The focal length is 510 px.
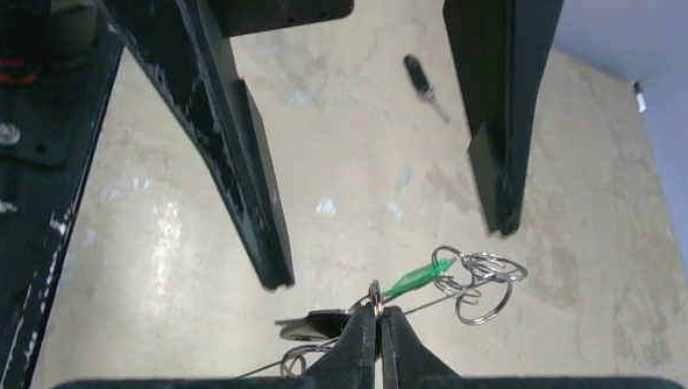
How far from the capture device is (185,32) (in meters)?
0.101

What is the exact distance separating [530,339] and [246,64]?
1.224 ft

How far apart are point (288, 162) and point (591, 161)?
0.433 metres

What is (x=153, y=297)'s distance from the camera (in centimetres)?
35.0

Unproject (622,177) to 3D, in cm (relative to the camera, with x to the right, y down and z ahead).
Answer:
(38.5, -2.4, 66.8)

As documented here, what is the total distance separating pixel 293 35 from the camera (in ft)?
1.662

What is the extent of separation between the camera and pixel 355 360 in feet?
0.308

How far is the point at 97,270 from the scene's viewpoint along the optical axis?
34.4cm

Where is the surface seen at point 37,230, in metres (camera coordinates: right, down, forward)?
(-0.195, 0.023, 0.337)

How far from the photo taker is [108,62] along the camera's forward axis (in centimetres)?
40.4

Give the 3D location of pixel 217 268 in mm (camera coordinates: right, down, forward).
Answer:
(-92, 54, 378)

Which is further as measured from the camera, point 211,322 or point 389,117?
point 389,117

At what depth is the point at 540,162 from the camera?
59.8 cm

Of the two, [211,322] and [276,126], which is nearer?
[211,322]

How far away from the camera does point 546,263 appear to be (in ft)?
1.740

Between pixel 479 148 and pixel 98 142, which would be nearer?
pixel 479 148

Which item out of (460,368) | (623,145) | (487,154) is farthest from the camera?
(623,145)

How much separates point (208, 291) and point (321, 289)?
0.087 meters

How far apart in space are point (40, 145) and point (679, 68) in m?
0.849

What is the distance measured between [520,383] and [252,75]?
456 mm

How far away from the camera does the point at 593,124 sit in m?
0.690

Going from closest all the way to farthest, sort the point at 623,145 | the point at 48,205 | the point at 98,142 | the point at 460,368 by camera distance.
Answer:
1. the point at 48,205
2. the point at 98,142
3. the point at 460,368
4. the point at 623,145

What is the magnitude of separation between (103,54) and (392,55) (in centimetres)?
28.8
